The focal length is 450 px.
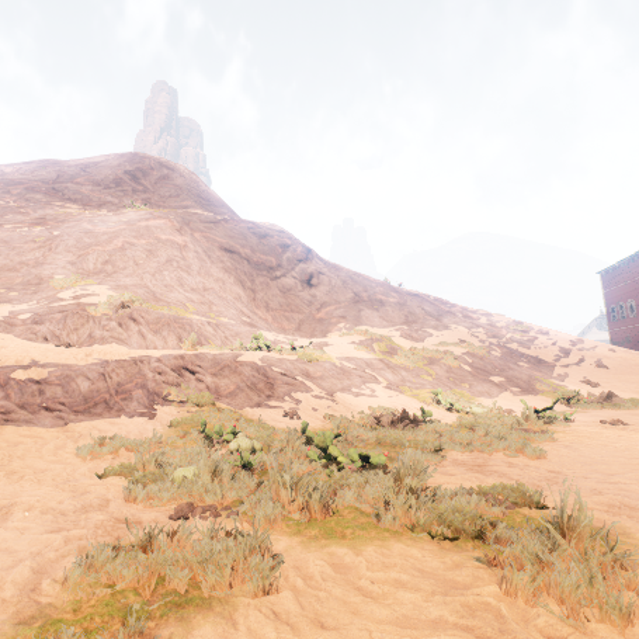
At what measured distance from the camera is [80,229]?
1863cm

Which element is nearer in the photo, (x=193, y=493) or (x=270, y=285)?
(x=193, y=493)

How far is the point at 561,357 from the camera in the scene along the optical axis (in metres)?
22.6

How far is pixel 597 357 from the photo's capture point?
2266cm

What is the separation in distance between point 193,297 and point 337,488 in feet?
44.3

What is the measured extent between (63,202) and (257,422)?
25.0m

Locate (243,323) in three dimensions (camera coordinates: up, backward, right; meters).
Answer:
(-0.10, -17.02, -2.94)

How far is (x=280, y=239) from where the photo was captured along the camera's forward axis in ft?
84.4

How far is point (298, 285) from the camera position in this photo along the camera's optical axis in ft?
79.0

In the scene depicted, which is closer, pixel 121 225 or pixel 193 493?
pixel 193 493

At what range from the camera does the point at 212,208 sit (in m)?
37.1

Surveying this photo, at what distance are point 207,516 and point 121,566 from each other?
133 cm

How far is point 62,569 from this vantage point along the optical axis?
3080mm

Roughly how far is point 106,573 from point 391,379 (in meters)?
11.9

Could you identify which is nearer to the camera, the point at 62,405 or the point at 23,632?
the point at 23,632

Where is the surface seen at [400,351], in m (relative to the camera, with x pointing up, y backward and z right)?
(-1.11, -17.23, 2.95)

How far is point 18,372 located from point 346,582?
8204 millimetres

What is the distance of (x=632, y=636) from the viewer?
2.51 metres

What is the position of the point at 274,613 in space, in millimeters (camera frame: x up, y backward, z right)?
(-1591, -2620, -261)

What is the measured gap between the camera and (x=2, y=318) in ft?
37.1

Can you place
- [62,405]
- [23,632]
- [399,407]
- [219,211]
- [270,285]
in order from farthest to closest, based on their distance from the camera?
[219,211], [270,285], [399,407], [62,405], [23,632]

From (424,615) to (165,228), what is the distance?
2048 centimetres

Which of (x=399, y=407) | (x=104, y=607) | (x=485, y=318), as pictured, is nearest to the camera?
(x=104, y=607)
